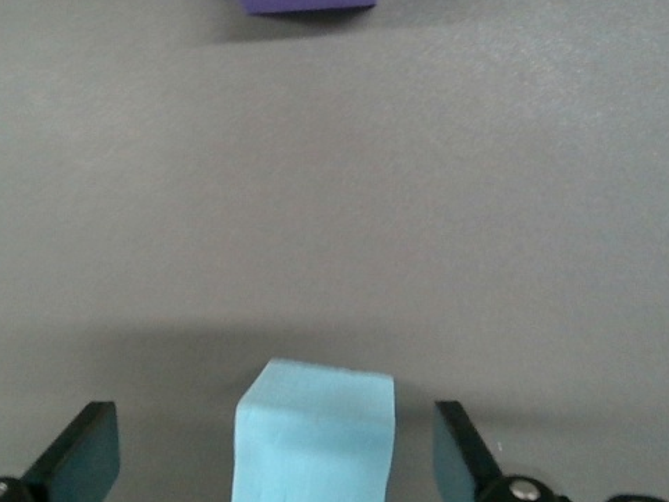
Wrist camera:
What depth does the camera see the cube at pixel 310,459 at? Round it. 19 cm
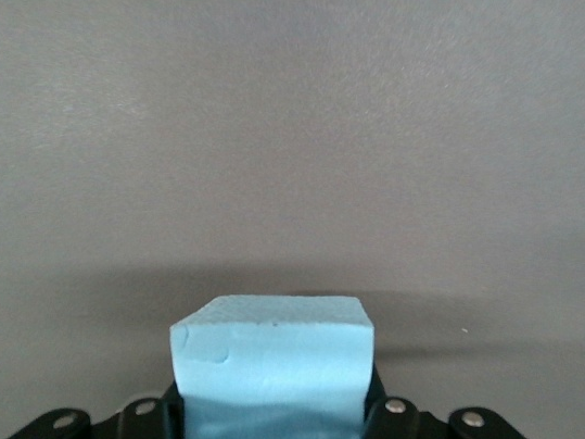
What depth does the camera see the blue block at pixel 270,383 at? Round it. 12 cm
